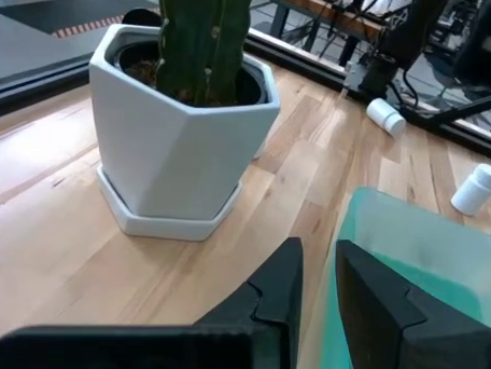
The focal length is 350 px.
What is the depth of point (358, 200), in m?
0.345
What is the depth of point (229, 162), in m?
0.270
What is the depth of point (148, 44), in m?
0.284
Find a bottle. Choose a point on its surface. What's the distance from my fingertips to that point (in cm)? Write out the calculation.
Where the fingertips would meet: at (323, 258), depth ≈ 11.0 cm
Bottle: at (476, 190), depth ≈ 48.0 cm
Forward = object depth - fingertip depth = 48.0 - 11.0 = 37.0 cm
Right of the fingertips ≈ 24.6 cm
Down from the fingertips ≈ -2.9 cm
Straight-line distance = √(forward² + right² + down²) = √(37.0² + 24.6² + (-2.9)²) = 44.5 cm
